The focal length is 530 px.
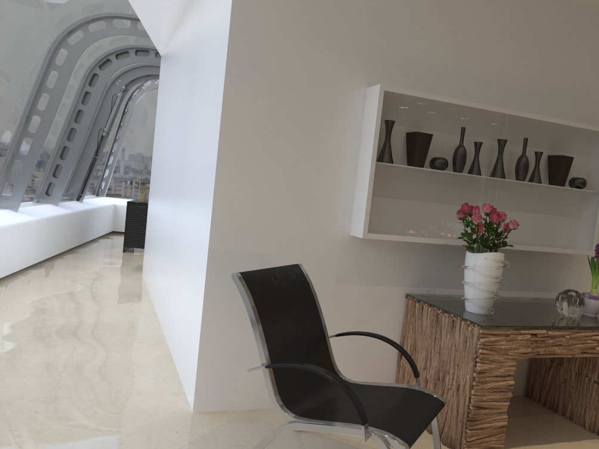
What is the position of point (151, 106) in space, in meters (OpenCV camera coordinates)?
(-3.07, -2.45, 10.97)

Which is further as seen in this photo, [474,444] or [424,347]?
[424,347]

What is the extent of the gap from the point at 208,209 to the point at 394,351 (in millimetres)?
1566

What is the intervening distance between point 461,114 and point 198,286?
1.97 m

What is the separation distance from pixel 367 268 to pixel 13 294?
3.88m

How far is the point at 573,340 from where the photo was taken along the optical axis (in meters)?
3.04

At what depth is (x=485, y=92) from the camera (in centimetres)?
358

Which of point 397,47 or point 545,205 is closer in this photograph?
point 397,47

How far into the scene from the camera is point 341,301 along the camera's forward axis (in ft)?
11.0

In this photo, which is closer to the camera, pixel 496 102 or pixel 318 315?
pixel 318 315

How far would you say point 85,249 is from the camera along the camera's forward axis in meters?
8.64

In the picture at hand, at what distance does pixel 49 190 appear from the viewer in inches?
318

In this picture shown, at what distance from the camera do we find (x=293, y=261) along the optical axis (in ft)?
10.6

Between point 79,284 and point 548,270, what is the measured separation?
4.89 m

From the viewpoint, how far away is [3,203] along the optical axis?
650 centimetres

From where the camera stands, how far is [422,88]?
134 inches

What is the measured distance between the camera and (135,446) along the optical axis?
104 inches

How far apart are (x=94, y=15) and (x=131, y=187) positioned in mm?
5572

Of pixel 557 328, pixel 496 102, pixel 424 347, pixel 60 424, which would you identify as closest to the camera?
pixel 60 424

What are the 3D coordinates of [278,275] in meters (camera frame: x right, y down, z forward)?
(-0.11, 0.26, 2.70)

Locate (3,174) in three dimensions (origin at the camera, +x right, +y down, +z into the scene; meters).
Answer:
(-3.61, -0.61, 6.44)

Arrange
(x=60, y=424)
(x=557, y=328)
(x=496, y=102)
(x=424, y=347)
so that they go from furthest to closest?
(x=496, y=102) > (x=424, y=347) > (x=557, y=328) > (x=60, y=424)

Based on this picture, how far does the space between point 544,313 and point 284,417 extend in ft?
6.37
